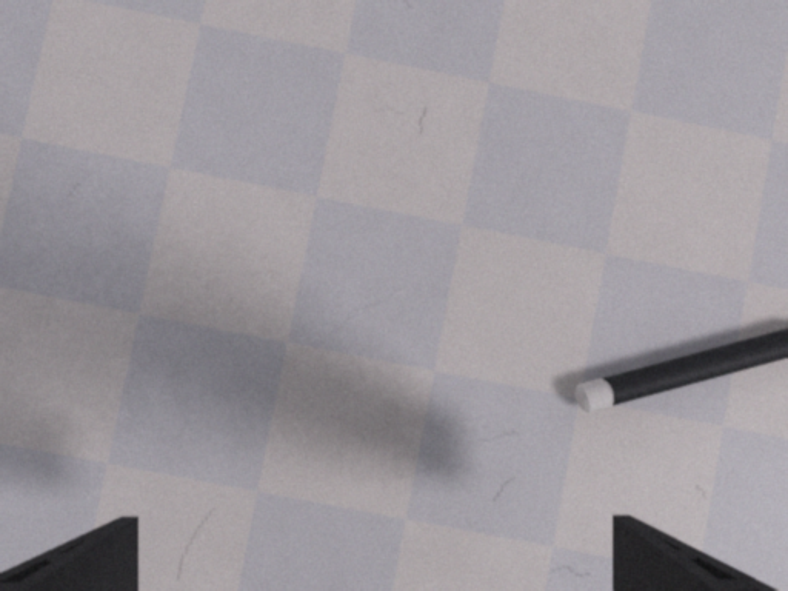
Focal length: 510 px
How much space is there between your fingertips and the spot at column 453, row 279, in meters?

0.077m

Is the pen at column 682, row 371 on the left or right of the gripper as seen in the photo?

Right

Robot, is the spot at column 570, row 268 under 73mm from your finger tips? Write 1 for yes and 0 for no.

0

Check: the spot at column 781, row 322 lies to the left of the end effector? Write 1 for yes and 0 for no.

0

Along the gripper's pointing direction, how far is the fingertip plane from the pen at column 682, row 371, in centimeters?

2.9cm

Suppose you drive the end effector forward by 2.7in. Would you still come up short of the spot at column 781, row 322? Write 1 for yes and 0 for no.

0

